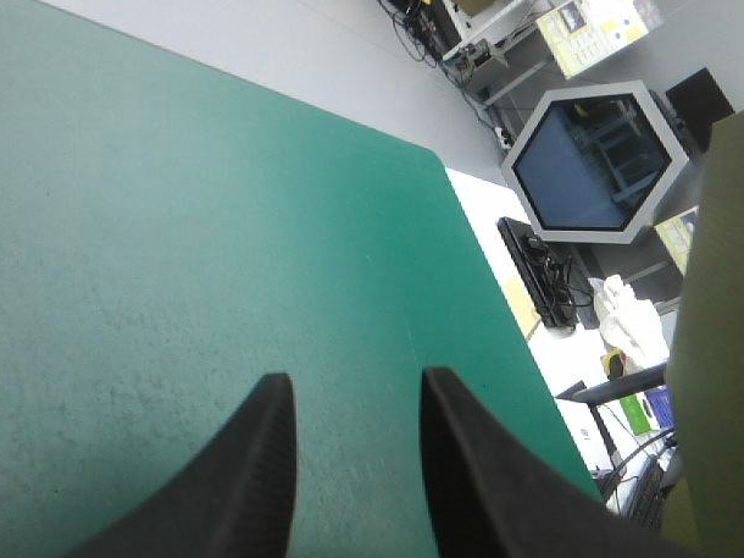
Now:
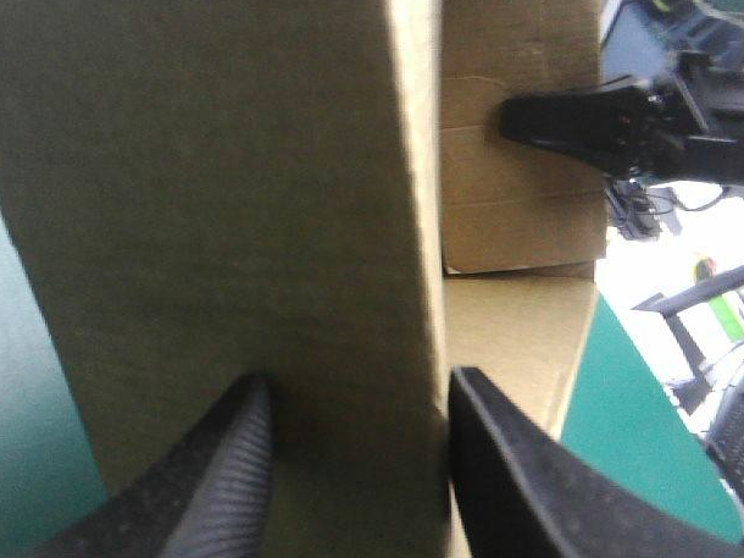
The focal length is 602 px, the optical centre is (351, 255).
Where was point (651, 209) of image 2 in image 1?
[571, 301]
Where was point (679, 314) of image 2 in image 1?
[599, 408]
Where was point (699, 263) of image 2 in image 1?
[613, 356]
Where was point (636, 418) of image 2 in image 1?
hidden
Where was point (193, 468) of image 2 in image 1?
on the gripper
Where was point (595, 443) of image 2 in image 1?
hidden
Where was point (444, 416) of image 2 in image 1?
moved
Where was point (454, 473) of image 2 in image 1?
on the gripper
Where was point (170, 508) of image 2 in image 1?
on the gripper
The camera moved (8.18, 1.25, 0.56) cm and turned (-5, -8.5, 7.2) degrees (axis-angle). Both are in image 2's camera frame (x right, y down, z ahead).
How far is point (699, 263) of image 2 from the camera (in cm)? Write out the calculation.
Match in image 1: (613, 356)
Lens distortion: small
Corrected for the turn = (613, 356) rotated by (5, 8.5, -7.2) degrees = (733, 267)
Disparity in x = 733 - 699 = 34 px
Pixels from centre = 733 - 351 = 382 px
Depth = (focal length · move right - pixels from centre · move ahead) / disparity = (602 · 8.18 - 382 · 0.56) / 34 = (4924.36 - 213.92) / 34 = 4710.44 / 34 = 138.5 cm
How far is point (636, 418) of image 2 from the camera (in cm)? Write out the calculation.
Match in image 1: hidden, so can't triangulate
Depth by eye ≈ 76.6 cm
